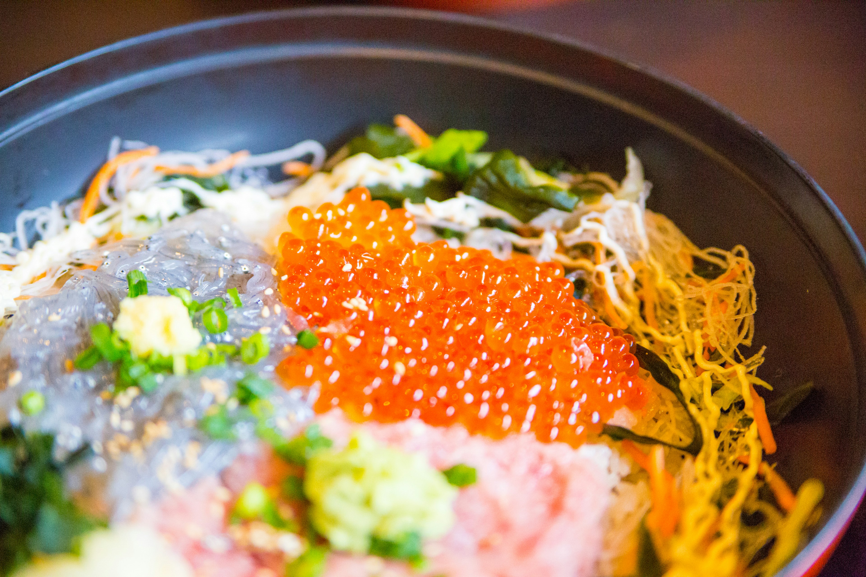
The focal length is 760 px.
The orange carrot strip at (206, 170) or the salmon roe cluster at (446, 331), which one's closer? The salmon roe cluster
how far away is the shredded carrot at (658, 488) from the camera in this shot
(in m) Approximately 0.153 meters
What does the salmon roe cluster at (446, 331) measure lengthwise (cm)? Approximately 8.7 centimeters
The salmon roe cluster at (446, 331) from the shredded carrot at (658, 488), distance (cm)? Approximately 5.5 centimeters
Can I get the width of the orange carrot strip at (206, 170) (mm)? Approximately 3 millimeters
